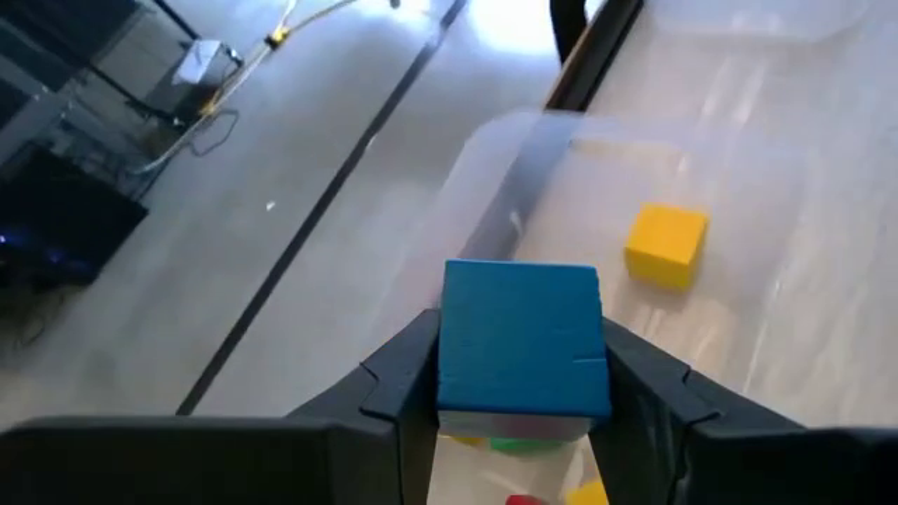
Q1. Which direction, left or right, would the yellow cube seen at (667, 244) need to go to end up on the other side of the blue cube seen at (522, 337) as seen by the camera?
A1. left

Q2. Would a depth camera at this viewpoint give the yellow cube seen at (667, 244) a greater depth reading than the blue cube seen at (522, 337)?
A2. yes

Q3. If this image were shown on a transparent display and viewed from its front, is the yellow cube seen at (667, 244) to the left or right of the blue cube seen at (522, 337)?
A3. right

Q4. Would it be correct to say the yellow cube seen at (667, 244) sits farther from the lens than the blue cube seen at (522, 337)?
A4. yes

